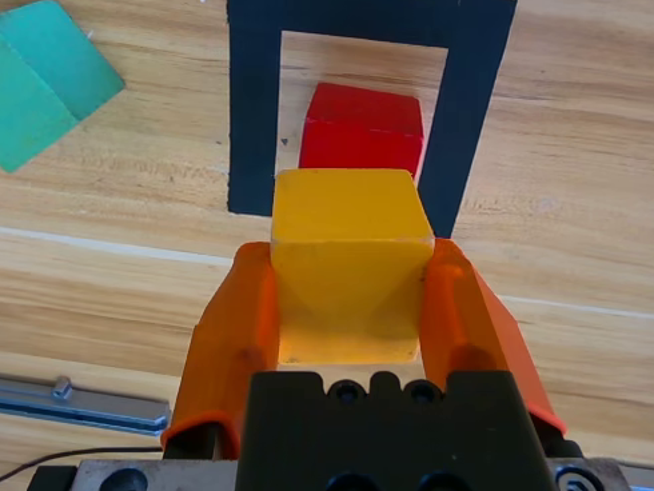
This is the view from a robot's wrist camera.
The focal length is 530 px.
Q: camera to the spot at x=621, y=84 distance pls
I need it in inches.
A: That's 7.6 in.
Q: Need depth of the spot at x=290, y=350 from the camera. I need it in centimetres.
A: About 14.9 cm from the camera.
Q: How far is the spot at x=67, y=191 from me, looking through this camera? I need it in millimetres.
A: Roughly 241 mm.
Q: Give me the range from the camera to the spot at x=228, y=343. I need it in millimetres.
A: 103 mm.
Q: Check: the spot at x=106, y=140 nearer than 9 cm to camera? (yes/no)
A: No.
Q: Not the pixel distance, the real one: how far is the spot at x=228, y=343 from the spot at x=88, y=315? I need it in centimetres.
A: About 21.4 cm apart.
